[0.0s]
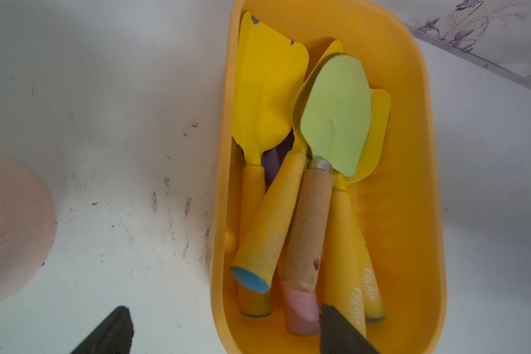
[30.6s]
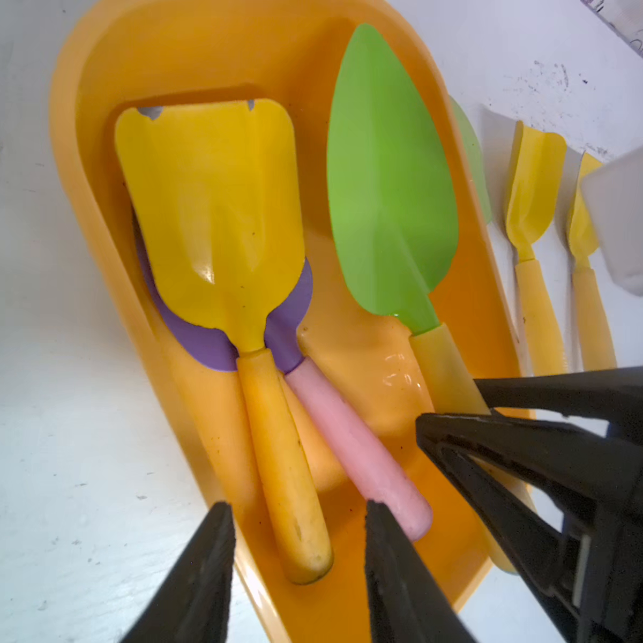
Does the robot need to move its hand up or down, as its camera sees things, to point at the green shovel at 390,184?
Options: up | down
up
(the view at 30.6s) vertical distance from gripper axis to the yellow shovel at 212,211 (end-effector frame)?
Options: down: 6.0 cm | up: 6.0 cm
up: 6.0 cm
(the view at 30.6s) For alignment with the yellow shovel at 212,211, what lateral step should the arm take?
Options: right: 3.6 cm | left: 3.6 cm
left: 3.6 cm
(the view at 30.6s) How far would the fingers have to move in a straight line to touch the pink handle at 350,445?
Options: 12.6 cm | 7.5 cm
7.5 cm
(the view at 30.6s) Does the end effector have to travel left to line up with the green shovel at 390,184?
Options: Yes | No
No
